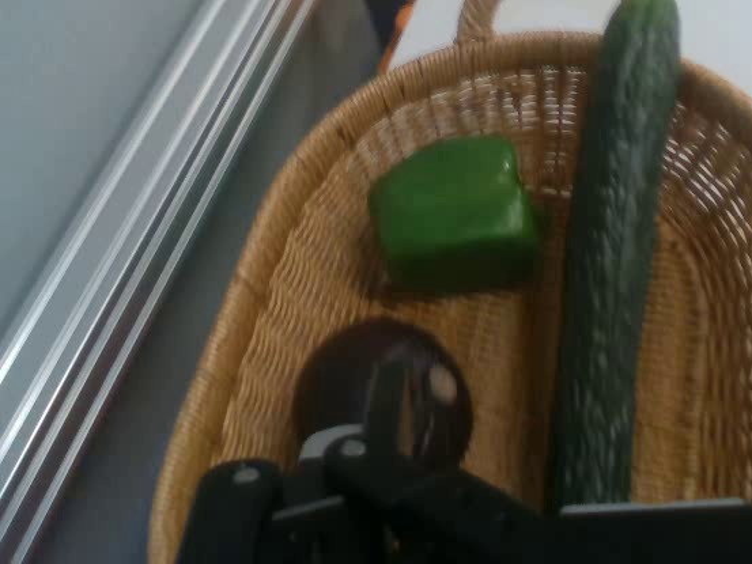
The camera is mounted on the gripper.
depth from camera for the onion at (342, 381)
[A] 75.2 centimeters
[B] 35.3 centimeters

[B]

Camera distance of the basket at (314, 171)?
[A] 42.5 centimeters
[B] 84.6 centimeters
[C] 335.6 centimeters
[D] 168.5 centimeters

[A]

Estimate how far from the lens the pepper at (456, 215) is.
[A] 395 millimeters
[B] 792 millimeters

[A]

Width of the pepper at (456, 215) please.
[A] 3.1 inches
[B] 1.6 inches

[A]

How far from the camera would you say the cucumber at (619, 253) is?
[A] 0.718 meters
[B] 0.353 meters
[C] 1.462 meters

[B]

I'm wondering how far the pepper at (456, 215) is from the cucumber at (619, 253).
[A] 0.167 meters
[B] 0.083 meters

[B]

